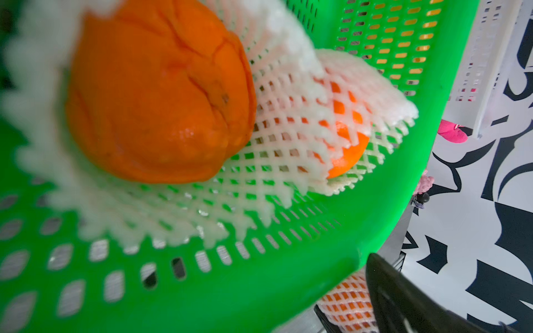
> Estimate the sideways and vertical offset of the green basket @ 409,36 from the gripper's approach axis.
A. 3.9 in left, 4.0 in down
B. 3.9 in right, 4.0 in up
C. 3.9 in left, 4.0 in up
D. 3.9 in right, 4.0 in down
B
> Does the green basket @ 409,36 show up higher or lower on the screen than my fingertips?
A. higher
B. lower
A
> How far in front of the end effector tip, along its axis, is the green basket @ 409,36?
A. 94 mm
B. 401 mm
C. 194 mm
A
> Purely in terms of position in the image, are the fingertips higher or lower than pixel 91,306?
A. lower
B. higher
B
